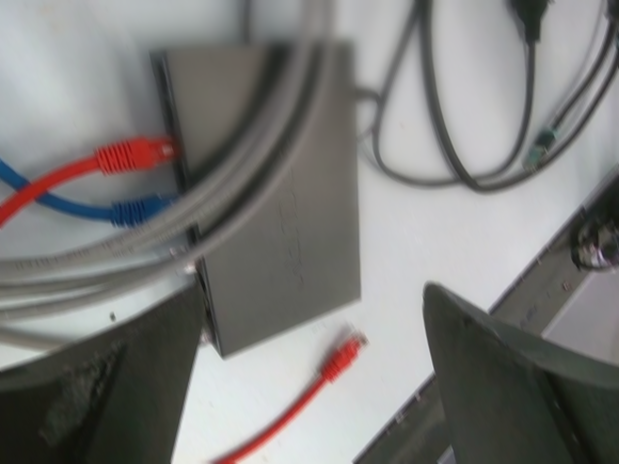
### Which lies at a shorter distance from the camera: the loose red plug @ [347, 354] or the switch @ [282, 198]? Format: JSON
{"value": "switch"}

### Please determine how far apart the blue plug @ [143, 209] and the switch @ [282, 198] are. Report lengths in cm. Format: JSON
{"value_cm": 6.9}

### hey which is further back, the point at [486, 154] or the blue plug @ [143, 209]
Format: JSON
{"value": "point at [486, 154]"}

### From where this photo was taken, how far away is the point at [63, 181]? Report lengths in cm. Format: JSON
{"value_cm": 18.0}

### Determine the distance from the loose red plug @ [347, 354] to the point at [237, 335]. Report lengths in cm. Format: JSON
{"value_cm": 10.7}

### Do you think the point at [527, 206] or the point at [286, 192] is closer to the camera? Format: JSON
{"value": "point at [286, 192]"}

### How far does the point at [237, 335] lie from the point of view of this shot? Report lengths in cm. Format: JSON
{"value_cm": 23.1}

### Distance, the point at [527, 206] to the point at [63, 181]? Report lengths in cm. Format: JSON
{"value_cm": 40.9}

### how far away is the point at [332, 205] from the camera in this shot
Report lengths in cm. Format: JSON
{"value_cm": 24.3}

